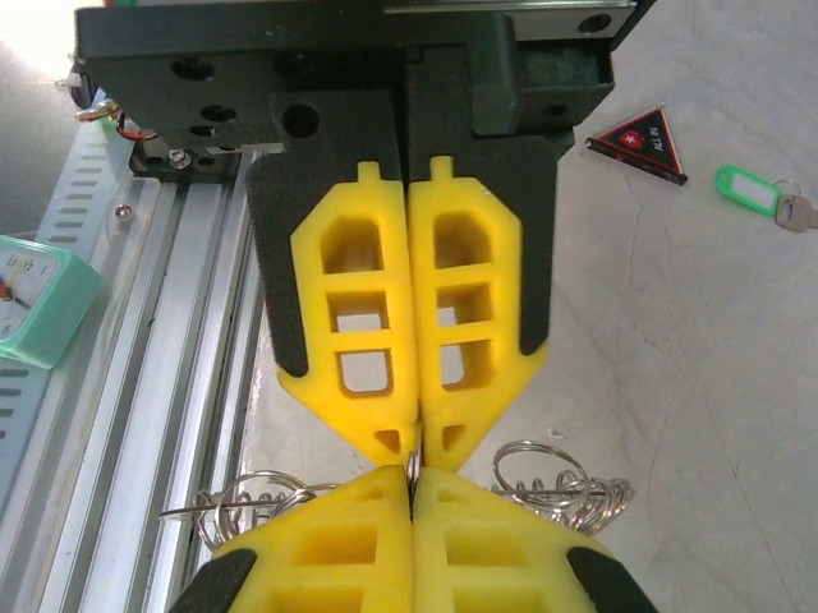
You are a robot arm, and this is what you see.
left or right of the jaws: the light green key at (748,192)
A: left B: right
B
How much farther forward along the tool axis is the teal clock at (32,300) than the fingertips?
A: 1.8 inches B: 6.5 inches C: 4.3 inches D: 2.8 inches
B
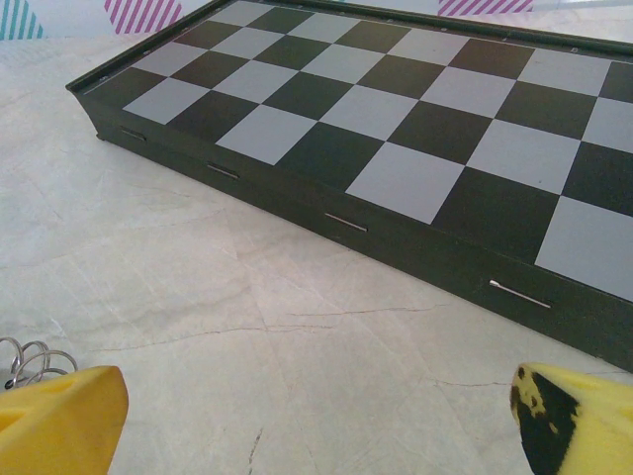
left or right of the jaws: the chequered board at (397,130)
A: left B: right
B
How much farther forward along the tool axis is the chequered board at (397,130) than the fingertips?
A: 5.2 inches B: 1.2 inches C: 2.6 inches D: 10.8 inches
A
